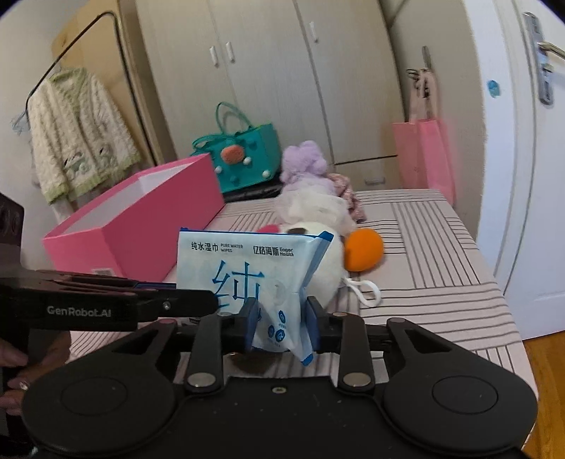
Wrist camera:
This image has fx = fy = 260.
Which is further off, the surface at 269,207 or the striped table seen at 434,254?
It's the surface at 269,207.
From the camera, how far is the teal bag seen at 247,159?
94.2 centimetres or so.
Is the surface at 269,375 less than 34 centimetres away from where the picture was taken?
yep
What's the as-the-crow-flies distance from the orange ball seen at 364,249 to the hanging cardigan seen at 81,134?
Close to 132.2 centimetres.
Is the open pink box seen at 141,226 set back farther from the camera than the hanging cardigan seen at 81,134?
nope
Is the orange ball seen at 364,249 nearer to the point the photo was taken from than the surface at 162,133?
yep
